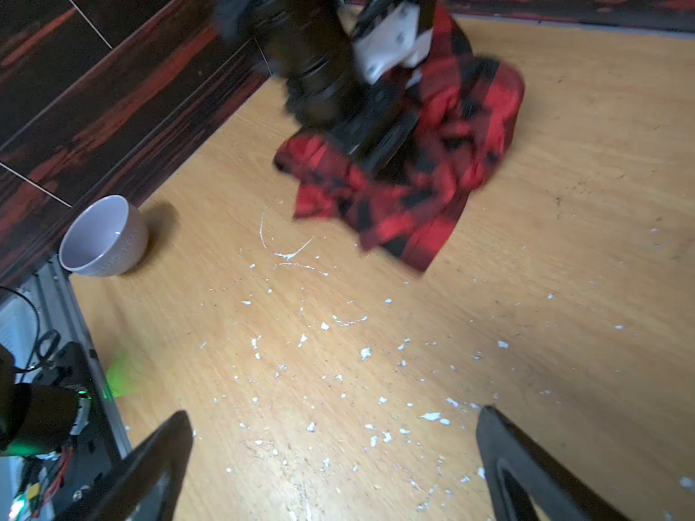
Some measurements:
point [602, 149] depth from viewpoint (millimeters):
305
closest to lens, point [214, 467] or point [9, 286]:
point [214, 467]
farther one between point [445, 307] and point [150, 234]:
point [150, 234]
